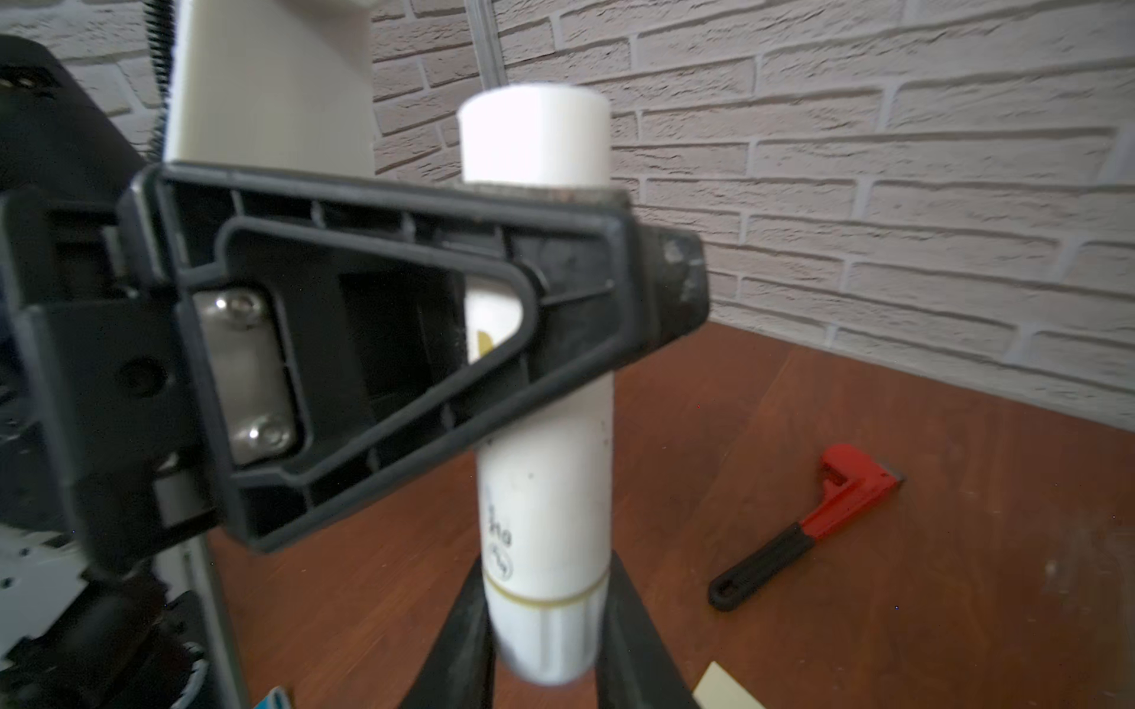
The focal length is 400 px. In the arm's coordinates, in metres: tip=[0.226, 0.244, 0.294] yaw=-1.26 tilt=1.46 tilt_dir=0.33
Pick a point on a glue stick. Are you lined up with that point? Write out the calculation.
Glue stick: at (547, 491)
Where the gripper would land, going straight down: (539, 572)
Offset right in the image ~ 0.009 m
Offset up in the image ~ -0.010 m (measured in the arm's xy plane; from this camera angle, the point appears above the landing spot)
Image right, in the arm's axes = (cos(yaw), sin(yaw)) = (cos(-1.26), sin(-1.26)) = (0.306, -0.952)
Image up, in the arm's axes = (-sin(yaw), cos(yaw)) = (0.952, 0.306)
Move = offset right * image right + offset up * image up = 0.009 * (0.306, -0.952) + (-0.010) * (0.952, 0.306) = (-0.007, -0.012) m
New position = tip + move = (0.226, 0.244) + (-0.007, -0.012) = (0.219, 0.232) m
Distance to move = sqrt((-0.007)**2 + (-0.012)**2) = 0.014 m
Lined up (within 0.02 m)? 0.014 < 0.02, so yes
